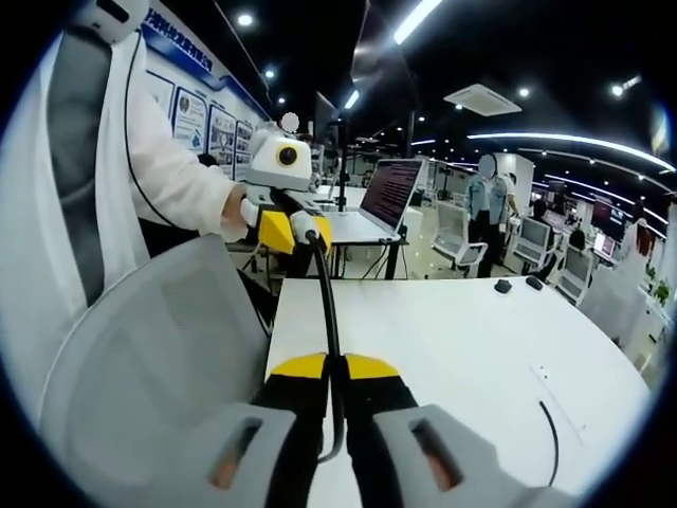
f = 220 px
Input: Based on this photo, what's the distance between the laptop at (390, 191) and the point at (206, 119) (meters)? Format: JSON
Output: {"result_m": 2.5}
Input: what's the real distance the point at (185, 348) to the point at (519, 177)
In meters, please. Format: JSON
Output: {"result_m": 6.7}
Input: The laptop at (390, 191) is it farther from camera than the point at (235, 166)? Format: JSON
Output: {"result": false}
